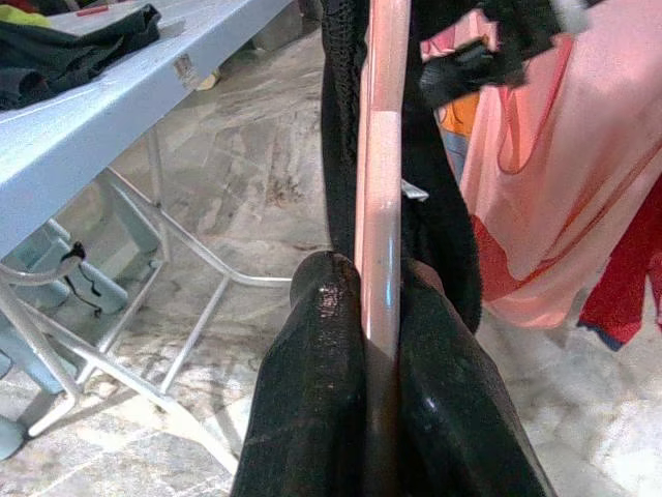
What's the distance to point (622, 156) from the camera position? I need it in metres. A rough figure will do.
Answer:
I'd estimate 0.49 meters.
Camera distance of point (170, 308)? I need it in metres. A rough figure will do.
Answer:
Point (170, 308) sits about 1.17 meters away.
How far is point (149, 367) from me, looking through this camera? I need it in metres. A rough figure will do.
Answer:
Roughly 1.05 meters from the viewpoint.
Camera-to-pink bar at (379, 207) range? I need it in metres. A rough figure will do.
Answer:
Roughly 0.07 meters from the viewpoint.
